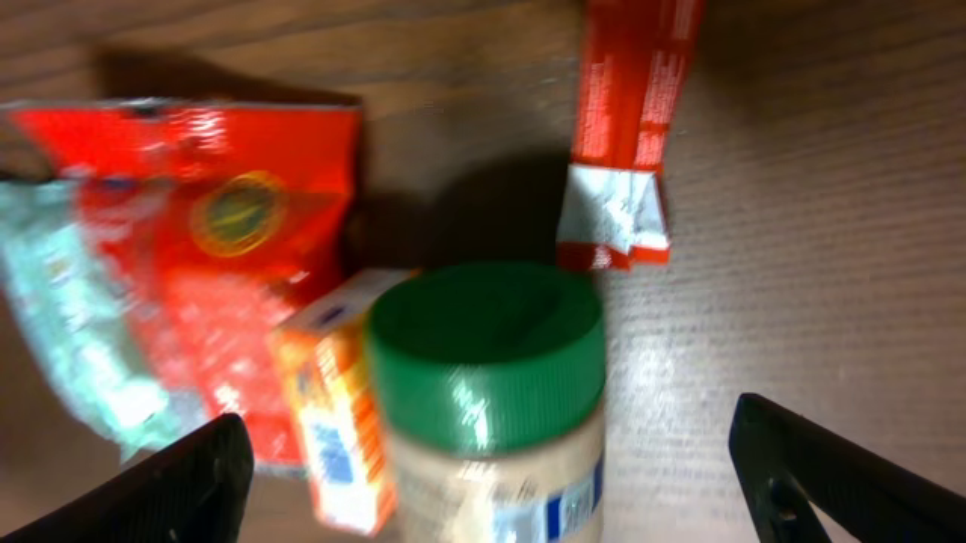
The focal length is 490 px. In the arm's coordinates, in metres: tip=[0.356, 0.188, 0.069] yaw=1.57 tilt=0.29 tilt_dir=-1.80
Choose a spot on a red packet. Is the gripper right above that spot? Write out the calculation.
Red packet: at (642, 30)
Spot straight below the gripper: (498, 399)
Offset right in the image ≈ 0.023 m
Offset up in the image ≈ 0.079 m
Image right, in the arm's axes = (cos(yaw), sin(yaw)) = (cos(1.57), sin(1.57)) = (0.001, 1.000)
Image up, in the arm's axes = (-sin(yaw), cos(yaw)) = (-1.000, 0.001)
Move = offset right × image right + offset up × image up = 0.023 × (0.001, 1.000) + 0.079 × (-1.000, 0.001) = (-0.079, 0.023) m
Target = tip + move = (0.356, 0.188) + (-0.079, 0.023) = (0.277, 0.211) m
Length of the move = √((-0.079)² + 0.023²) = 0.082 m
Lined up (within 0.02 m)? 0.082 ≥ 0.02, so no
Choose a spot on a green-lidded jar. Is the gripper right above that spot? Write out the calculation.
Green-lidded jar: at (488, 346)
Spot straight below the gripper: (498, 399)
Offset right in the image ≈ -0.004 m
Offset up in the image ≈ 0.008 m
Image right, in the arm's axes = (cos(yaw), sin(yaw)) = (cos(1.57), sin(1.57)) = (0.001, 1.000)
Image up, in the arm's axes = (-sin(yaw), cos(yaw)) = (-1.000, 0.001)
Move = offset right × image right + offset up × image up = -0.004 × (0.001, 1.000) + 0.008 × (-1.000, 0.001) = (-0.008, -0.004) m
Target = tip + move = (0.356, 0.188) + (-0.008, -0.004) = (0.348, 0.184) m
Length of the move = √((-0.008)² + (-0.004)²) = 0.009 m
Lined up (within 0.02 m)? 0.009 < 0.02, so yes
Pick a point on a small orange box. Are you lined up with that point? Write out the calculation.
Small orange box: at (317, 340)
Spot straight below the gripper: (498, 399)
Offset right in the image ≈ -0.054 m
Offset up in the image ≈ 0.000 m
Image right, in the arm's axes = (cos(yaw), sin(yaw)) = (cos(1.57), sin(1.57)) = (0.001, 1.000)
Image up, in the arm's axes = (-sin(yaw), cos(yaw)) = (-1.000, 0.001)
Move = offset right × image right + offset up × image up = -0.054 × (0.001, 1.000) + 0.000 × (-1.000, 0.001) = (0.000, -0.054) m
Target = tip + move = (0.356, 0.188) + (0.000, -0.054) = (0.356, 0.134) m
Length of the move = √(0.000² + (-0.054)²) = 0.054 m
Lined up (within 0.02 m)? 0.054 ≥ 0.02, so no
